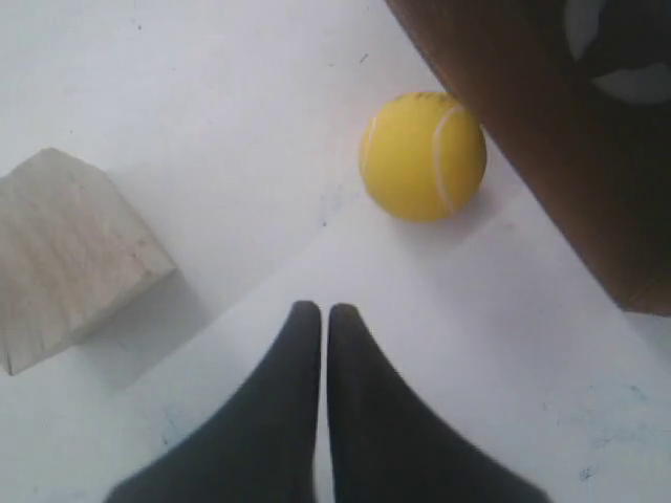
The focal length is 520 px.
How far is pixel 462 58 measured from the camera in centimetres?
28.7

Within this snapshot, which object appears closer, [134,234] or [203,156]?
[134,234]

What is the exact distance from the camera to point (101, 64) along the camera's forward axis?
10.54 inches

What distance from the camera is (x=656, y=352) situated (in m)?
0.28

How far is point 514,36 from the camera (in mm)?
292

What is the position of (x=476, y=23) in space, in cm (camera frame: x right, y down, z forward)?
(7.9, -11.5, 29.0)

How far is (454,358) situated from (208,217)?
0.483 ft

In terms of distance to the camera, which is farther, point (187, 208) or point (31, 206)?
point (187, 208)

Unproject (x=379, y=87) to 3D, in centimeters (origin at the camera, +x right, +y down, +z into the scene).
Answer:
(2.5, -7.8, 28.4)

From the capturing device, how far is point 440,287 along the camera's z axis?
27.4cm

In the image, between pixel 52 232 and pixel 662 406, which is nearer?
pixel 52 232

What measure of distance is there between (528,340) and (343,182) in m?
0.13

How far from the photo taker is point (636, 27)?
0.993ft

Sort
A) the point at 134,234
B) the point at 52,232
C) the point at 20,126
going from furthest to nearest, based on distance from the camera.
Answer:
the point at 20,126, the point at 134,234, the point at 52,232

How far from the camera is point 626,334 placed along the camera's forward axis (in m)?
0.28

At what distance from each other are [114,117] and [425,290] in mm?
183

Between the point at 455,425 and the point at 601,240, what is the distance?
0.13 m

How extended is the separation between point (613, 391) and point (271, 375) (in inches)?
10.02

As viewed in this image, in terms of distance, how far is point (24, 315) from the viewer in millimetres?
193

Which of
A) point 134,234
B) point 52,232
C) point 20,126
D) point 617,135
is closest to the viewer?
point 52,232

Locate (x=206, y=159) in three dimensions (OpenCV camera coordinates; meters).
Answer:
(-0.066, -0.036, 0.268)

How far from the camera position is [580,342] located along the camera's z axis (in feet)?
0.92

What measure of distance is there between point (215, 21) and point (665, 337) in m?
0.30
